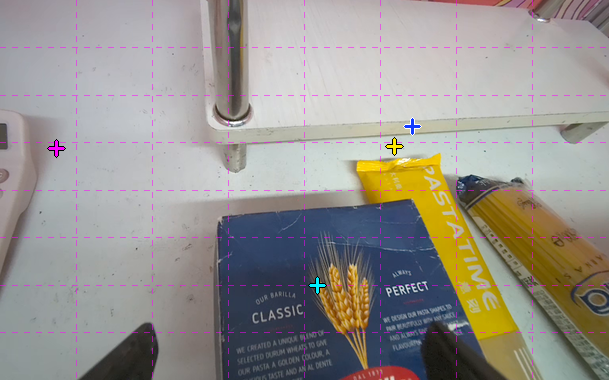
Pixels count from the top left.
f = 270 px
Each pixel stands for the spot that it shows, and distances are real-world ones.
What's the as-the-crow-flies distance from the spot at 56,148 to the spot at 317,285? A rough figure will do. Best guess: 262 mm.
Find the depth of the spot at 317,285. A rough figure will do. The depth is 155 mm.
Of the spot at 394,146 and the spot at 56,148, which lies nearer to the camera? The closer one is the spot at 56,148.
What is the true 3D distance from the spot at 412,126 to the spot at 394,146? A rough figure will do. Roughly 67 mm in a straight line.
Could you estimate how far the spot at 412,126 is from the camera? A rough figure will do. Somewhere near 252 mm.
